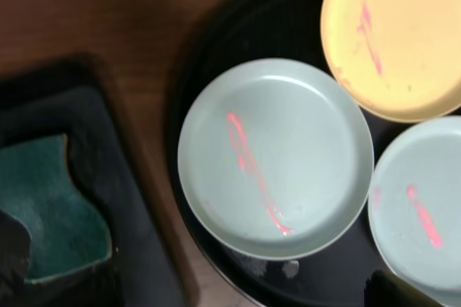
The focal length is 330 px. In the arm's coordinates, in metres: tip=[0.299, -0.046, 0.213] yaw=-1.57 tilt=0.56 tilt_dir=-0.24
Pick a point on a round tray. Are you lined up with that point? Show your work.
Round tray: at (308, 289)
Spot straight below the gripper: (210, 223)
Offset right in the picture ≈ 0.097 m
Offset up in the picture ≈ -0.064 m
Picture right, in the arm's axes = (cos(yaw), sin(yaw)) = (cos(-1.57), sin(-1.57)) = (0.001, -1.000)
Picture up, in the arm's axes = (-sin(yaw), cos(yaw)) = (1.000, 0.001)
Move = offset right × picture right + offset up × picture up = 0.097 × (0.001, -1.000) + (-0.064) × (1.000, 0.001) = (-0.064, -0.097) m
Goal = tip + move = (0.299, -0.046) + (-0.064, -0.097) = (0.235, -0.143) m
Distance to move = √((-0.064)² + (-0.097)²) = 0.116 m
Lined up (within 0.02 m)? 0.116 ≥ 0.02, so no
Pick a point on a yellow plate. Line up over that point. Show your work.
Yellow plate: at (411, 36)
Spot straight below the gripper: (210, 223)
Offset right in the picture ≈ 0.204 m
Offset up in the picture ≈ 0.191 m
Picture right, in the arm's axes = (cos(yaw), sin(yaw)) = (cos(-1.57), sin(-1.57)) = (0.001, -1.000)
Picture up, in the arm's axes = (-sin(yaw), cos(yaw)) = (1.000, 0.001)
Move = offset right × picture right + offset up × picture up = 0.204 × (0.001, -1.000) + 0.191 × (1.000, 0.001) = (0.191, -0.204) m
Goal = tip + move = (0.299, -0.046) + (0.191, -0.204) = (0.490, -0.250) m
Distance to move = √(0.191² + (-0.204)²) = 0.279 m
Lined up already (within 0.02 m)? 0.279 ≥ 0.02, so no
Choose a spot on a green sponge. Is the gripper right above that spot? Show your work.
Green sponge: at (30, 188)
Spot straight below the gripper: (210, 223)
Offset right in the picture ≈ -0.147 m
Offset up in the picture ≈ 0.030 m
Picture right, in the arm's axes = (cos(yaw), sin(yaw)) = (cos(-1.57), sin(-1.57)) = (0.001, -1.000)
Picture up, in the arm's axes = (-sin(yaw), cos(yaw)) = (1.000, 0.001)
Move = offset right × picture right + offset up × picture up = -0.147 × (0.001, -1.000) + 0.030 × (1.000, 0.001) = (0.030, 0.147) m
Goal = tip + move = (0.299, -0.046) + (0.030, 0.147) = (0.329, 0.101) m
Distance to move = √(0.030² + 0.147²) = 0.150 m
Lined up (within 0.02 m)? 0.150 ≥ 0.02, so no
